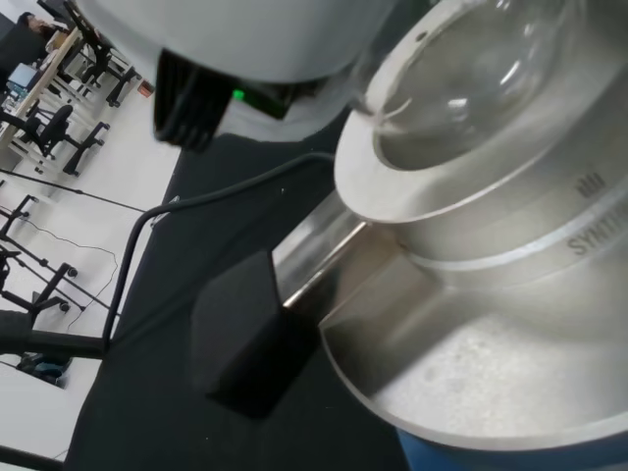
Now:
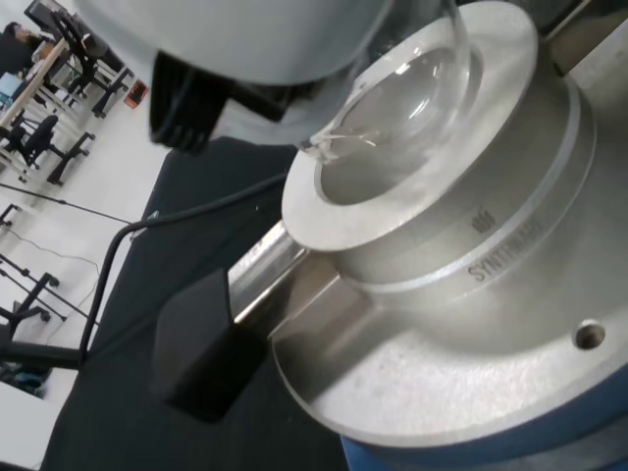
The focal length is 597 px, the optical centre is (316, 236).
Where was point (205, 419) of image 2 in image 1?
[252, 415]
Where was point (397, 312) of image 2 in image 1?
[473, 294]
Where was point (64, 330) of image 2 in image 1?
[83, 320]
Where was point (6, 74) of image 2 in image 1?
[20, 64]
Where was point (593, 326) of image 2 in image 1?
out of view
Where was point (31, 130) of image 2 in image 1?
[46, 121]
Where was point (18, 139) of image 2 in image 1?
[33, 130]
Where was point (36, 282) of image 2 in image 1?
[55, 272]
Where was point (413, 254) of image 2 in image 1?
[501, 225]
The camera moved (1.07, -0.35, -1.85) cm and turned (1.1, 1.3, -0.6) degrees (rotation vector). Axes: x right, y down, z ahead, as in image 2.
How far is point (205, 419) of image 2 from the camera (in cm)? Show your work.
In image 1: (252, 415)
Lens distortion: small
With the camera's turn undone = (252, 415) rotated by (-1.1, -1.3, 0.6) degrees = (236, 427)
Parallax in x = 236 - 205 = 31 px
Pixels from centre = 236 - 316 = -80 px
Depth = (focal length · move right - pixels from centre · move ahead) / parallax = (597 · 1.07 - (-80) · (-1.85)) / 31 = (638.79 - 148) / 31 = 490.79 / 31 = 15.8 cm
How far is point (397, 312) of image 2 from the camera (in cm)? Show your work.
In image 1: (473, 294)
Lens distortion: small
With the camera's turn undone = (473, 294) rotated by (-1.1, -1.3, 0.6) degrees = (458, 307)
Parallax in x = 458 - 397 = 61 px
Pixels from centre = 458 - 316 = 142 px
Depth = (focal length · move right - pixels from centre · move ahead) / parallax = (597 · 1.07 - 142 · (-1.85)) / 61 = (638.79 - (-262.7)) / 61 = 901.49 / 61 = 14.8 cm
